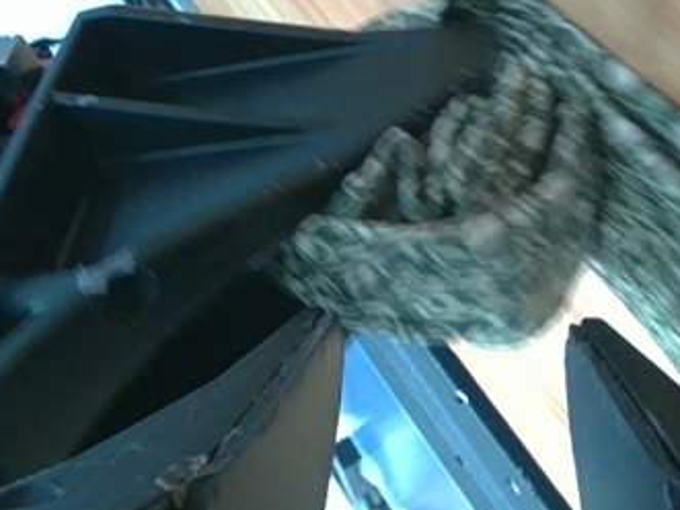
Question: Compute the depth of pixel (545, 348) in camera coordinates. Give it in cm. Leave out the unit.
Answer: 24.8

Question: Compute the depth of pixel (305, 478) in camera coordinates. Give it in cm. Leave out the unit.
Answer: 11.8

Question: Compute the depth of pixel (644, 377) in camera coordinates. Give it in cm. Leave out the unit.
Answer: 10.5

